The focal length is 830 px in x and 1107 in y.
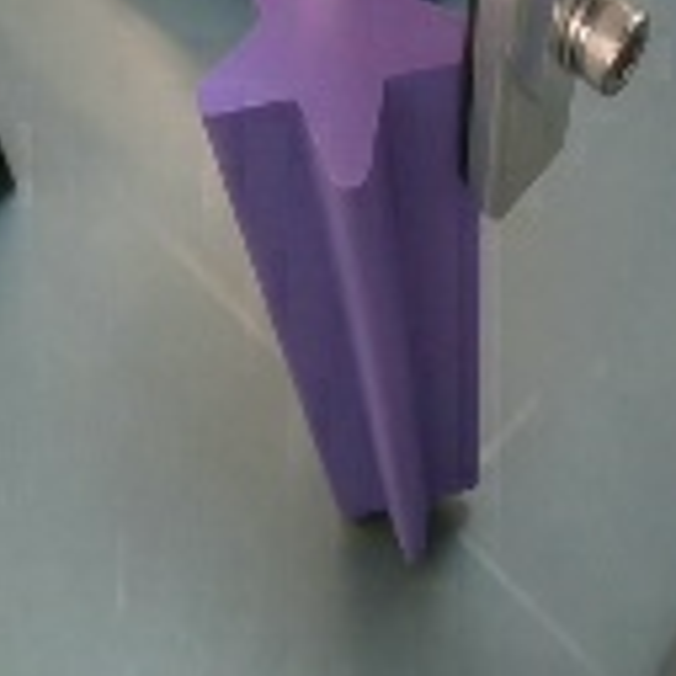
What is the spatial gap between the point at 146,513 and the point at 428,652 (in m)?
0.092

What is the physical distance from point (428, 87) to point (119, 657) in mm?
168

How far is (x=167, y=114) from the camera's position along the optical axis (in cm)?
32.8

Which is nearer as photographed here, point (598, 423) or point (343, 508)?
point (343, 508)

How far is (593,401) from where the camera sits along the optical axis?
27.5cm

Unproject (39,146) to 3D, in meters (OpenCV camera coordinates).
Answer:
(-0.114, -0.056, 0.323)

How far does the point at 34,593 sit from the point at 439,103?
0.592 feet

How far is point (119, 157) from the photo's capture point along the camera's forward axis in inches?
12.58

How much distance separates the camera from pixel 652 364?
280mm

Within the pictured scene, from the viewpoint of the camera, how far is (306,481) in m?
0.268

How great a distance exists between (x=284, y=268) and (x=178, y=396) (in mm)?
125

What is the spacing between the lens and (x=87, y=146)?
0.323m

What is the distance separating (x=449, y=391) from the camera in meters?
0.205

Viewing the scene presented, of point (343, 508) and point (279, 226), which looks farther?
point (343, 508)

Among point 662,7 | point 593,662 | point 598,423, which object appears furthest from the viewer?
point 662,7

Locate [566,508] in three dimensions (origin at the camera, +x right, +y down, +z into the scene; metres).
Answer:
(0.072, 0.040, 0.261)

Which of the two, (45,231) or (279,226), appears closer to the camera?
(279,226)

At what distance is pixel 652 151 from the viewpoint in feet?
1.036

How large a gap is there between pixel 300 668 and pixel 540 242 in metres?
0.140

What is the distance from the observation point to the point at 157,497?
0.267 m

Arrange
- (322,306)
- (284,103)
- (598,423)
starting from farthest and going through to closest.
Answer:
(598,423) > (322,306) > (284,103)

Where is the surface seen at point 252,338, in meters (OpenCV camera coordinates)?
(-0.029, 0.000, 0.288)

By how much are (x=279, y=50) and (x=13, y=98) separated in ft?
0.726
